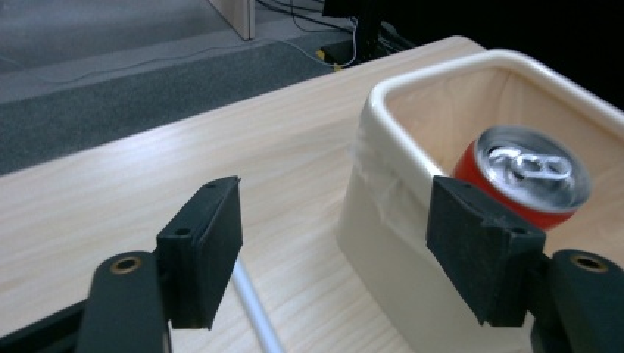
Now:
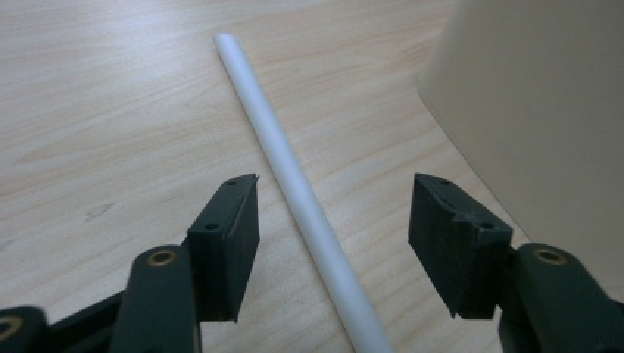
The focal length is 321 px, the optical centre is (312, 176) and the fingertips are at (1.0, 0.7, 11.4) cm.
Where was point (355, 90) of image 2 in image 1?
[296, 242]
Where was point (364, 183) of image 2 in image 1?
[301, 309]
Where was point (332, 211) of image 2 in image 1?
[281, 332]
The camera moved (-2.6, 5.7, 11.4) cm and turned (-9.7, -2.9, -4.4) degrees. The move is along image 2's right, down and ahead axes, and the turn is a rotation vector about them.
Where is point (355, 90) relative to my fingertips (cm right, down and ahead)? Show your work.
Same point in image 1: (296, 242)
Lens distortion: small
Corrected for the turn = (296, 242) rotated by (9.7, 2.9, 4.4) degrees = (310, 186)
Parallax in y = 186 − 90 = 96 px
Pixels from centre = 186 − 176 = 10 px
Depth = (focal length × move down − pixels from centre × move ahead) / parallax = (321 × 5.7 − 10 × 11.4) / 96 = (1829.7 − 114) / 96 = 1715.7 / 96 = 17.9 cm
Right of the camera = (x − centre x) × depth / focal length = (355 − 312) × 17.9 / 321 = 2.4 cm
Down from the camera = (y − centre y) × depth / focal length = (90 − 176) × 17.9 / 321 = -4.8 cm
Offset = (right, down, depth) − fingertips = (2.4, -4.8, 17.9) − (1.0, 0.7, 11.4) = (1.4, -5.5, 6.5) cm
Between the fingers? no
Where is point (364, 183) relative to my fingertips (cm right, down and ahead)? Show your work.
Same point in image 1: (301, 309)
Lens distortion: small
Corrected for the turn = (301, 309) rotated by (9.7, 2.9, 4.4) degrees = (310, 248)
Parallax in y = 248 − 183 = 65 px
Pixels from centre = 248 − 176 = 72 px
Depth = (focal length × move down − pixels from centre × move ahead) / parallax = (321 × 5.7 − 72 × 11.4) / 65 = (1829.7 − 820.8) / 65 = 1008.9 / 65 = 15.5 cm
Right of the camera = (x − centre x) × depth / focal length = (364 − 312) × 15.5 / 321 = 2.5 cm
Down from the camera = (y − centre y) × depth / focal length = (183 − 176) × 15.5 / 321 = 0.3 cm
Offset = (right, down, depth) − fingertips = (2.5, 0.3, 15.5) − (1.0, 0.7, 11.4) = (1.5, -0.4, 4.1) cm
Between the fingers? no
